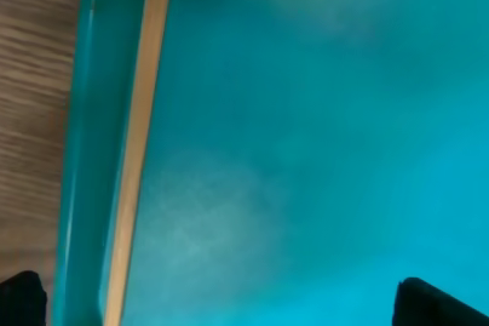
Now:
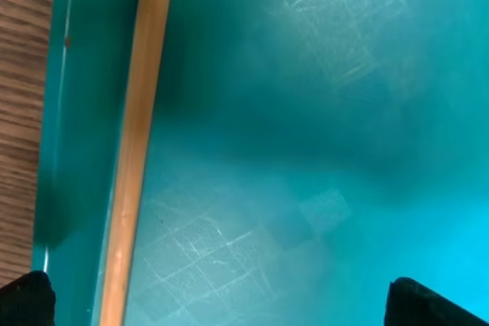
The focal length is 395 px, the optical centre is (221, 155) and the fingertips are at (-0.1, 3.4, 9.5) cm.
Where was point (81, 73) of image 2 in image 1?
[102, 33]
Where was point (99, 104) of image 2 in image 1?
[118, 57]
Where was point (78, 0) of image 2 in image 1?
out of view
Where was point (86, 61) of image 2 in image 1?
[107, 24]
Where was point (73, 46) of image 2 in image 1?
[97, 12]
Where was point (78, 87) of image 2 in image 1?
[99, 45]
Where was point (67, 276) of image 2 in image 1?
[88, 196]
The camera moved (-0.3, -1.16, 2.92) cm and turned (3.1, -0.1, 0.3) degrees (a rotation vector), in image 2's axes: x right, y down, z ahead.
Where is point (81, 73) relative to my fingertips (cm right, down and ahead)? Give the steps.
Same point in image 1: (102, 33)
Lens distortion: small
Corrected for the turn = (102, 33) rotated by (-3.1, 0.1, -0.3) degrees = (104, 57)
Disparity in x = 104 - 81 = 23 px
Pixels from centre = 104 - 221 = -117 px
Depth = (focal length · move right - pixels from centre · move ahead) / disparity = (395 · (-0.3) - (-117) · 2.92) / 23 = (-118.5 - (-341.64)) / 23 = 223.14 / 23 = 9.7 cm
Right of the camera = (x - centre x) · depth / focal length = (81 - 221) · 9.7 / 395 = -3.4 cm
Down from the camera = (y - centre y) · depth / focal length = (73 - 155) · 9.7 / 395 = -2.0 cm
From the fingertips = (right, down, depth) - fingertips = (-3.4, -2.0, 9.7) - (-0.1, 3.4, 9.5) = (-3.3, -5.4, 0.2) cm
Would closing now pinch that exact spot? no
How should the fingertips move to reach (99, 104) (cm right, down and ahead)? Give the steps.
Same point in image 1: (118, 57)
Lens distortion: small
Corrected for the turn = (118, 57) rotated by (-3.1, 0.1, -0.3) degrees = (119, 80)
Disparity in y = 80 - 104 = -24 px
Pixels from centre = 80 - 155 = -75 px
Depth = (focal length · move down - pixels from centre · move ahead) / disparity = (395 · (-1.16) - (-75) · 2.92) / (-24) = (-458.2 - (-219)) / (-24) = -239.2 / (-24) = 10.0 cm
Right of the camera = (x - centre x) · depth / focal length = (99 - 221) · 10.0 / 395 = -3.1 cm
Down from the camera = (y - centre y) · depth / focal length = (104 - 155) · 10.0 / 395 = -1.3 cm
From the fingertips = (right, down, depth) - fingertips = (-3.1, -1.3, 10.0) - (-0.1, 3.4, 9.5) = (-3.0, -4.7, 0.5) cm
Would closing now pinch that exact spot? no
